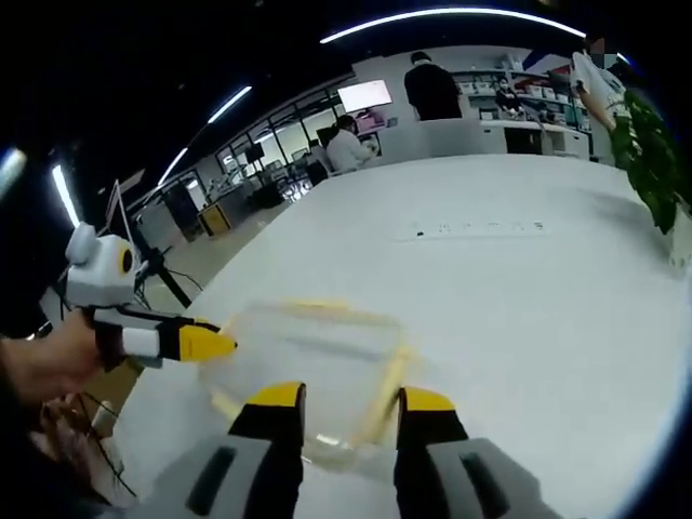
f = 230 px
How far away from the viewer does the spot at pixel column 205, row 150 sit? 176.0 inches
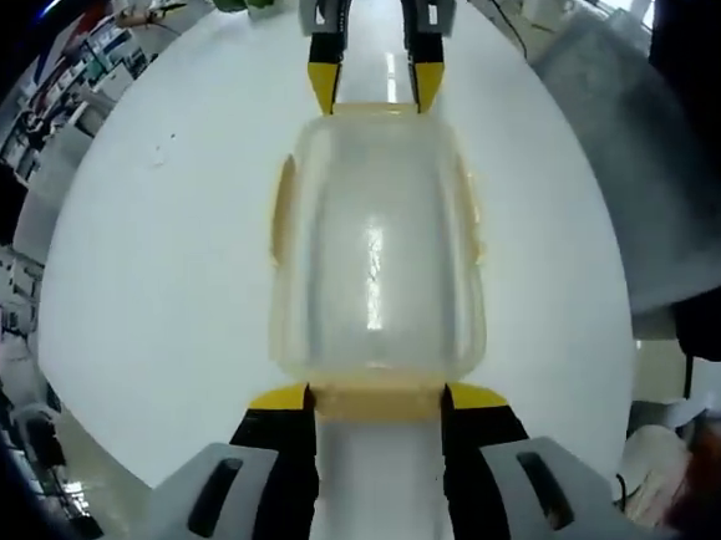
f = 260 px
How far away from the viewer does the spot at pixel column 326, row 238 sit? 8.5 inches
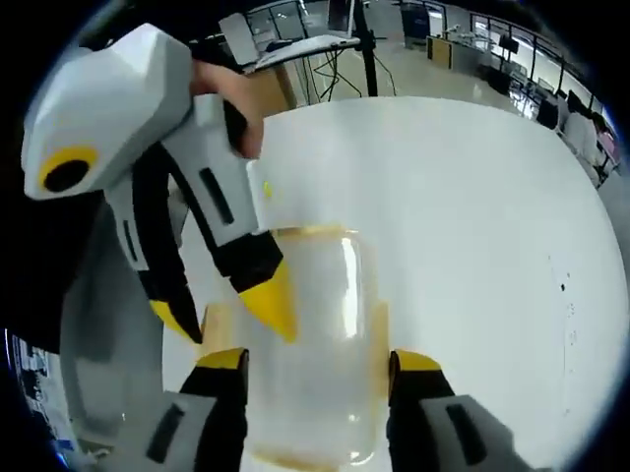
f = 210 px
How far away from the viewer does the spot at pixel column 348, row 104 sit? 14.9 inches
